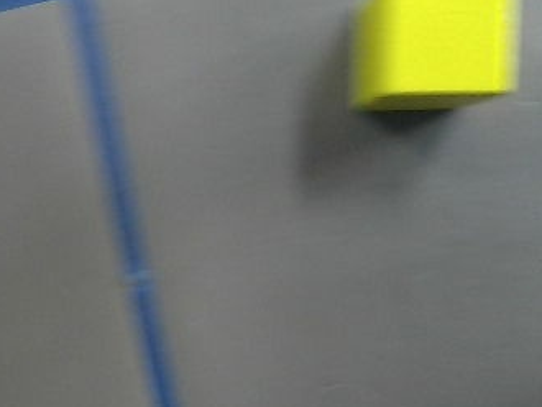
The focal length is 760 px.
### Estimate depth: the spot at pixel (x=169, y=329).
33.9cm

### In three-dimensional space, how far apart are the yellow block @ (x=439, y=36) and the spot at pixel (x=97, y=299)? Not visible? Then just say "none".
18.0cm

